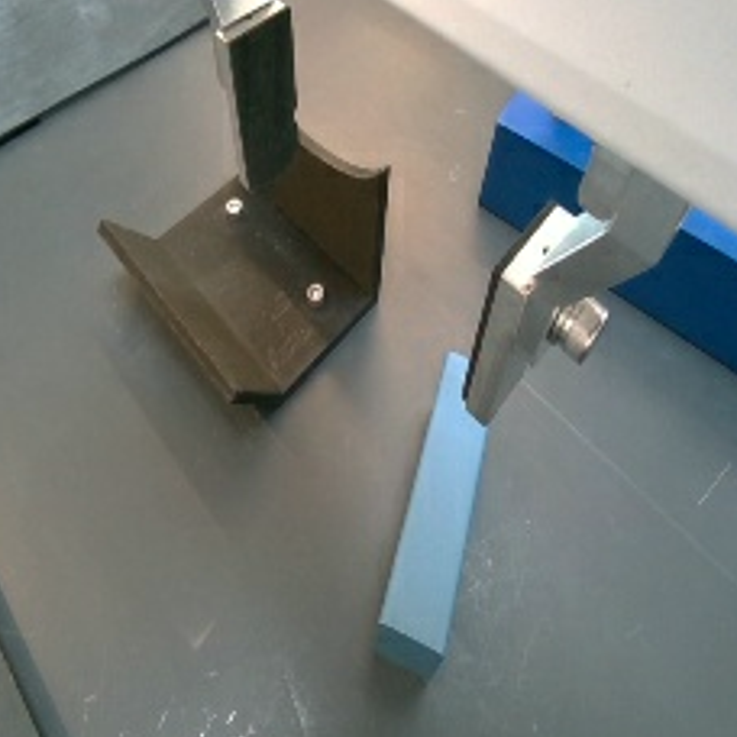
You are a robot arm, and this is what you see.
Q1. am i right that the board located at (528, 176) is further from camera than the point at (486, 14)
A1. yes

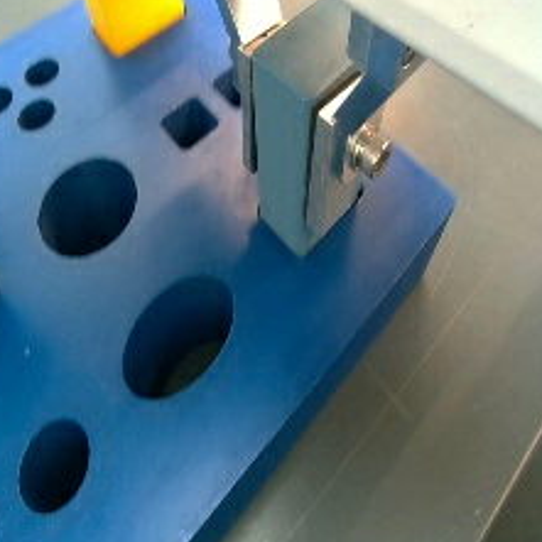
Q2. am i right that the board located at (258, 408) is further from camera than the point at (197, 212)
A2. no

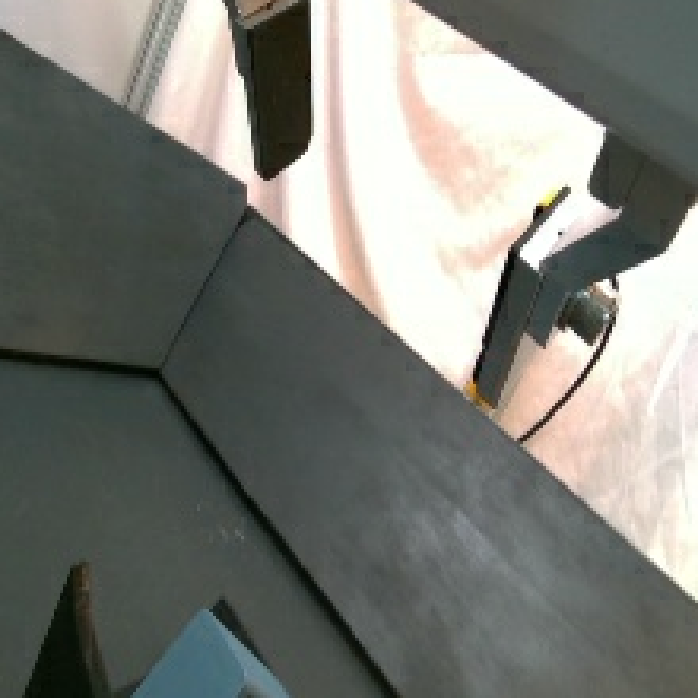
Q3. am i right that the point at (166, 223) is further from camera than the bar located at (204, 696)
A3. yes

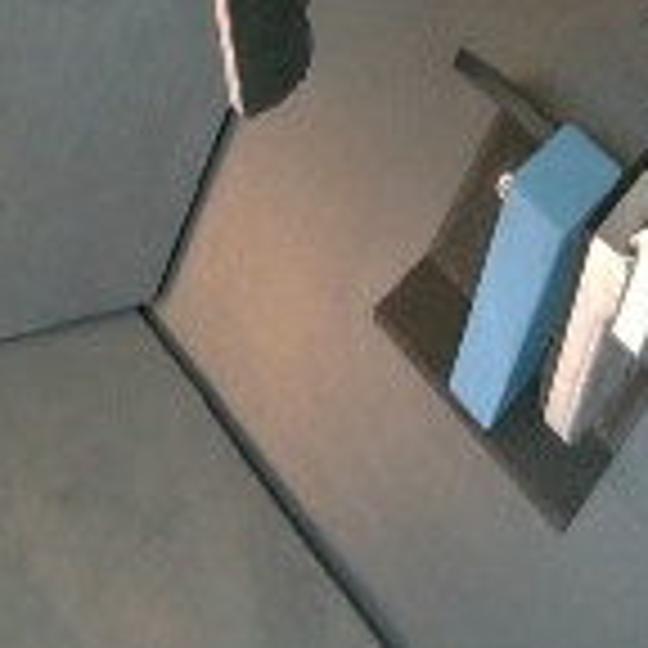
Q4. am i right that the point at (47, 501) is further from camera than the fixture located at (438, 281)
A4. yes

